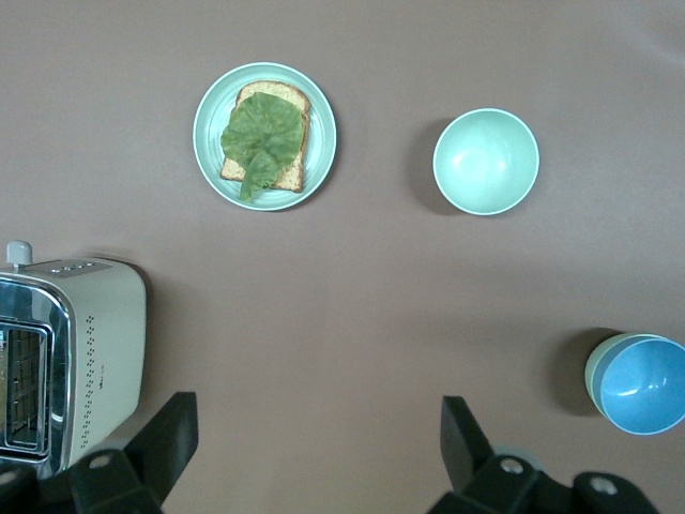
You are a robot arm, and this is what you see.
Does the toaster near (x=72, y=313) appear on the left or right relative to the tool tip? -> left
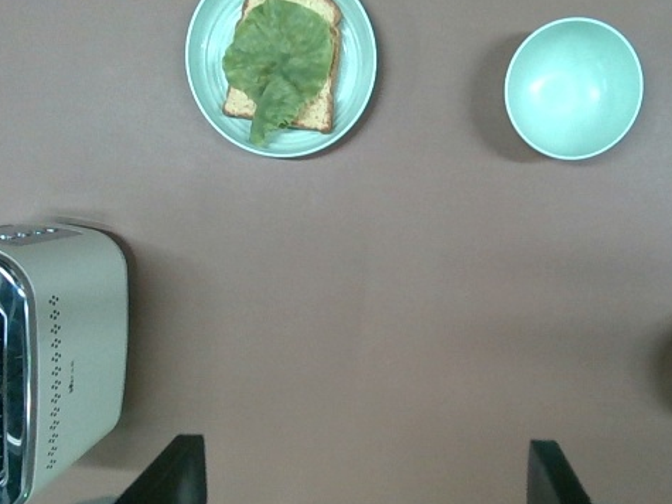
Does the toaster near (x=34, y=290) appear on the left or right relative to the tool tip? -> left
